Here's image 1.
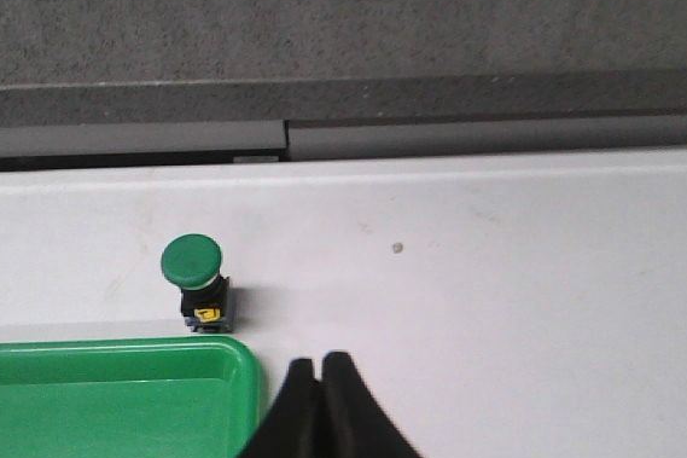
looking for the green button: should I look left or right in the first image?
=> left
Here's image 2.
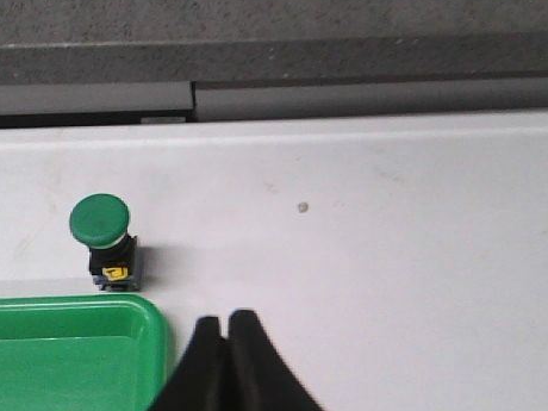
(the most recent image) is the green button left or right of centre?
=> left
